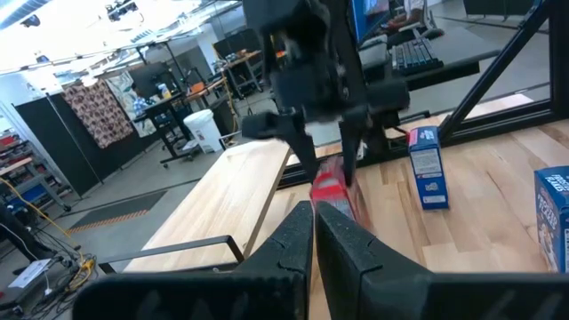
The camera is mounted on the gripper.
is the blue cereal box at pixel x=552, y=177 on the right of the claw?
yes
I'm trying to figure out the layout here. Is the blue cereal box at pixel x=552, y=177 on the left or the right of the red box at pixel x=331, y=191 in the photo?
right
